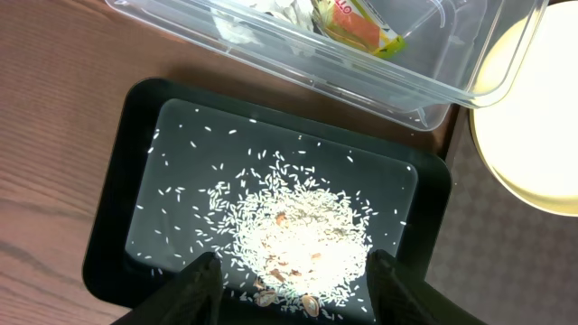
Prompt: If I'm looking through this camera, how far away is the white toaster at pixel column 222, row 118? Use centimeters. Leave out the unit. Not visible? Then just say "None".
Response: None

Prompt: Where in the image can you see the yellow plate? Not visible? Then just say "None".
Response: column 533, row 117

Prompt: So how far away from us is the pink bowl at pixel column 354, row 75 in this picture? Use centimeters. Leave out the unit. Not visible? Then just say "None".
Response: None

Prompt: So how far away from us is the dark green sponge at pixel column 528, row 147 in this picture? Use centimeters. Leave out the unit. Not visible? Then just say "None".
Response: None

